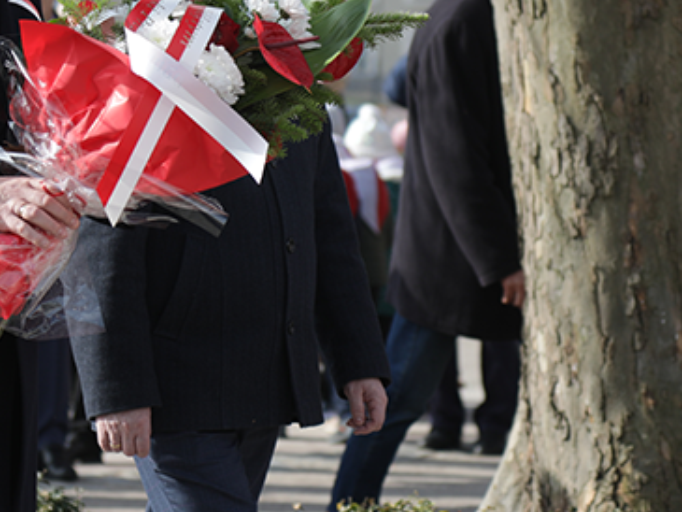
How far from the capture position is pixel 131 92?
312cm

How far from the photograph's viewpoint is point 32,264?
10.2ft

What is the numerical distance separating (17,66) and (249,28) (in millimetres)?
424

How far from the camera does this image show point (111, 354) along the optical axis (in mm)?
3601

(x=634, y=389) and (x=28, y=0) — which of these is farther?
(x=634, y=389)

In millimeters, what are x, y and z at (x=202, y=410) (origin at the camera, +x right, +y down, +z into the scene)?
(-274, 304, 3685)

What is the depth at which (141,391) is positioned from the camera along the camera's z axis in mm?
3608

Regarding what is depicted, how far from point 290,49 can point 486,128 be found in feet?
8.96

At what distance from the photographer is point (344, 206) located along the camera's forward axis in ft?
13.7

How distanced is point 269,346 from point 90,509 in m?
3.68

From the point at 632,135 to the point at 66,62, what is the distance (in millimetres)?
2436

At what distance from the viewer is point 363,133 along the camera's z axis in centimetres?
983

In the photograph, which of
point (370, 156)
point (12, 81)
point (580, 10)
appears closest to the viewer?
point (12, 81)

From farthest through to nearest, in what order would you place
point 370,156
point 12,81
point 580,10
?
point 370,156 → point 580,10 → point 12,81

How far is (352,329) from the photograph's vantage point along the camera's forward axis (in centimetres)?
410

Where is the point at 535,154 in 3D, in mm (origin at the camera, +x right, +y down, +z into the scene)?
(562, -295, 5401)

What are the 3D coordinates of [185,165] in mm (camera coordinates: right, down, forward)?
(-266, -155, 3175)

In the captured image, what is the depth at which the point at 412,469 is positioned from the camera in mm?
8455

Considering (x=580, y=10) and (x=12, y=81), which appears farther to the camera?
(x=580, y=10)

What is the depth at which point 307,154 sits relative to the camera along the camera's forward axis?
4085mm

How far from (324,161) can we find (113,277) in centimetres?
72

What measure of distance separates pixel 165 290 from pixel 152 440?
0.98 feet

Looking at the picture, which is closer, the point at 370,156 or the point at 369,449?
the point at 369,449
